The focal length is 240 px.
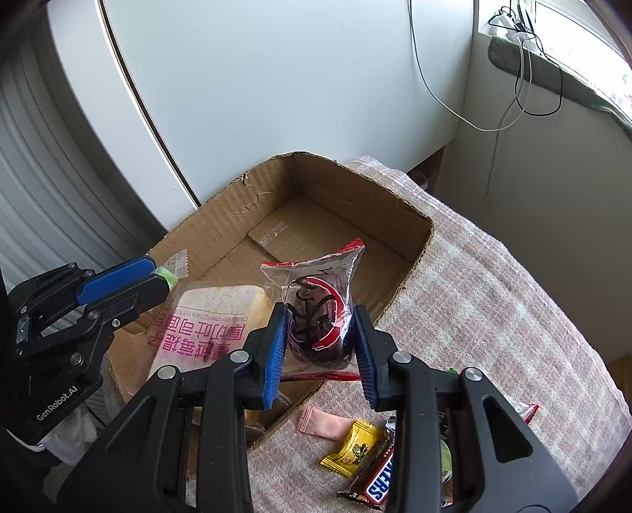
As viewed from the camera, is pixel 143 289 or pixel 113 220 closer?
pixel 143 289

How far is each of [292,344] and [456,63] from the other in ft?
1.83

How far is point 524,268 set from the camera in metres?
0.19

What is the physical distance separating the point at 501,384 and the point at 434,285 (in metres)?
0.12

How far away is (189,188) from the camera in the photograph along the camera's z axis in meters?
0.20

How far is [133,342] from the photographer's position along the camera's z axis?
0.17 metres

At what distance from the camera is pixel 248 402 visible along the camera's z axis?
6.4cm

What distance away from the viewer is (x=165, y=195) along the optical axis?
0.591ft

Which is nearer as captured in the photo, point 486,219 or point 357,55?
point 357,55

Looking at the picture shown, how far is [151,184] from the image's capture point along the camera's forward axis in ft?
0.54

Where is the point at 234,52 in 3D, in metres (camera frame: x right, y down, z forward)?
(-0.068, -0.162, 0.142)

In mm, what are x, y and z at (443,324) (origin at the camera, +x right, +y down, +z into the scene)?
(107, 64, 179)

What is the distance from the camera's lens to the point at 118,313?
0.09 metres

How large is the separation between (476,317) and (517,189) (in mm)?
487

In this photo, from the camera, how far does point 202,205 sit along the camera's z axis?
20.1cm

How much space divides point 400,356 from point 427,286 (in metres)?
0.14

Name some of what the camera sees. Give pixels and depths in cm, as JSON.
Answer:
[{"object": "pink sachet", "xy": [326, 422], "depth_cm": 14.4}, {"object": "yellow candy", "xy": [354, 448], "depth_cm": 12.5}]
